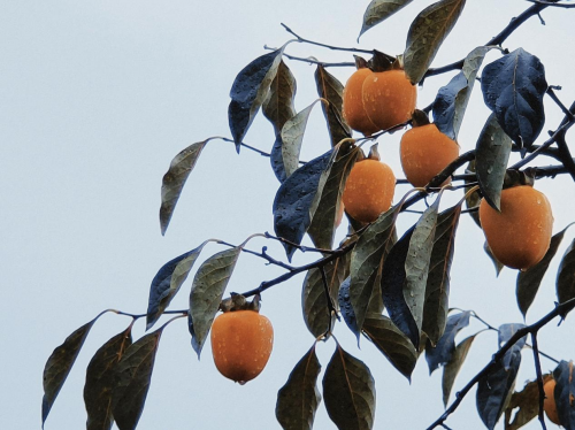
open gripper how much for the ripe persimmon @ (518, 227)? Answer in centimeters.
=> 5.6
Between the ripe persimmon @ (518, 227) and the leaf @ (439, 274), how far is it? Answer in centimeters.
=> 11.0
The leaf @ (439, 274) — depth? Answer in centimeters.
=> 109.0
